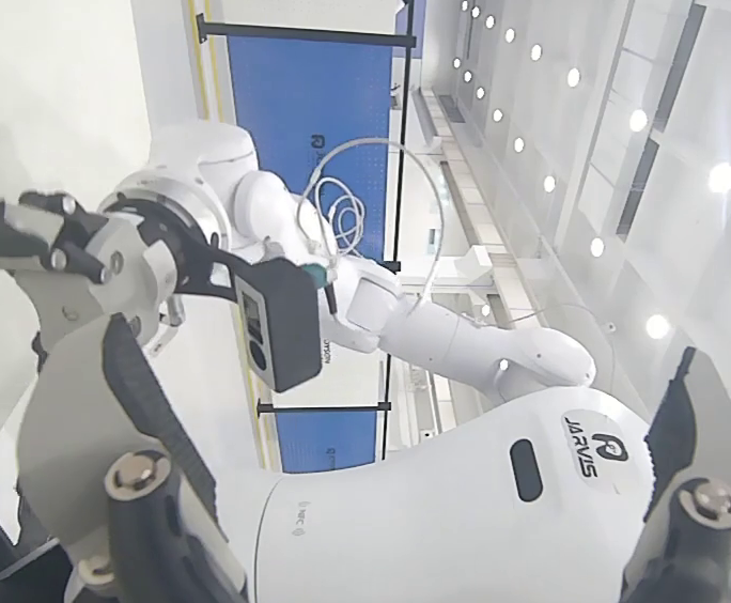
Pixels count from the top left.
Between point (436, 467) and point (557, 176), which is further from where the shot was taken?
point (557, 176)
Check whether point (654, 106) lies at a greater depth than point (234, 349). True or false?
true
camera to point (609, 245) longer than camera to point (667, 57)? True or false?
true
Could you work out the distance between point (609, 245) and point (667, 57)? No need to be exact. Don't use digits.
seven feet
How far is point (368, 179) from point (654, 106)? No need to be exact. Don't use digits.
thirteen feet
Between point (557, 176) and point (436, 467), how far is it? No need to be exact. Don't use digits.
twenty-four feet
